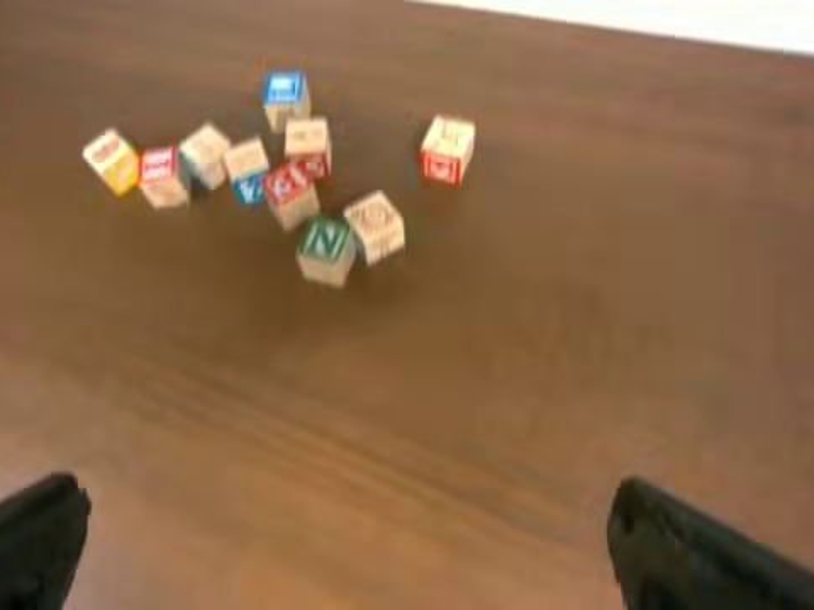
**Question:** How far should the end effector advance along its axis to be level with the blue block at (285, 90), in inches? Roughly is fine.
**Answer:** 15

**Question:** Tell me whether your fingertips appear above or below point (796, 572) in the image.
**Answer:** above

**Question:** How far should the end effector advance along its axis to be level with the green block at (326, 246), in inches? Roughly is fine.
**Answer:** 11

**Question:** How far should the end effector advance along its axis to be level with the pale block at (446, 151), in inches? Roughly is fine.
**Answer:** 13

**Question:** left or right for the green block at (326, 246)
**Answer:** left

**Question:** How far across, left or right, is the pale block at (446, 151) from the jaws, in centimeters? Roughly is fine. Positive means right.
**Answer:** 7

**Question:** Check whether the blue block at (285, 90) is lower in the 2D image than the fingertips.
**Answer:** no

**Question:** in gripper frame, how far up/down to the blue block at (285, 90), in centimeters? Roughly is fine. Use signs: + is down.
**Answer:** -4

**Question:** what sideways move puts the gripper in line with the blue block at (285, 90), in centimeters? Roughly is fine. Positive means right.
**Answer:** -5

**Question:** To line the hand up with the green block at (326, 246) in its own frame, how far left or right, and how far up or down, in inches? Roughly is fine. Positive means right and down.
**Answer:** (-1, 2)

